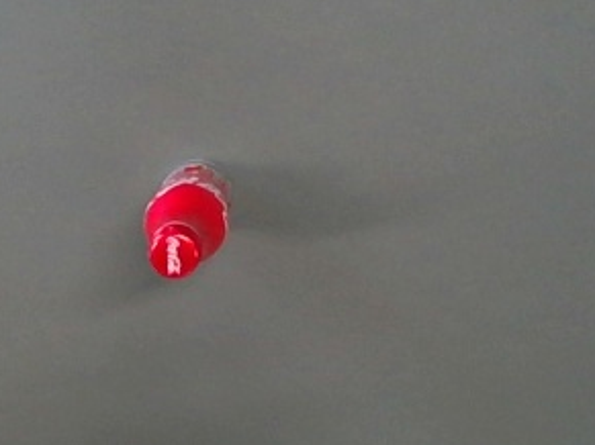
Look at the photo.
Using depth, how far is point column 244, row 394 from point column 434, row 74?
Options: 88.1 centimetres | 16.5 centimetres | 50.4 centimetres | 28.9 centimetres
Answer: 28.9 centimetres
Any idea how far point column 76, row 276 is from point column 561, row 423?
Options: 19.5 centimetres | 175.1 centimetres | 84.3 centimetres | 40.6 centimetres
Answer: 40.6 centimetres
From where this photo was taken, how far away is point column 322, row 264?
Options: 61.1 centimetres | 86.3 centimetres
Answer: 61.1 centimetres
What is the distance between point column 467, row 241 and point column 256, row 176, measured point to point?
Options: 17.0 centimetres | 27.7 centimetres | 45.3 centimetres
Answer: 17.0 centimetres
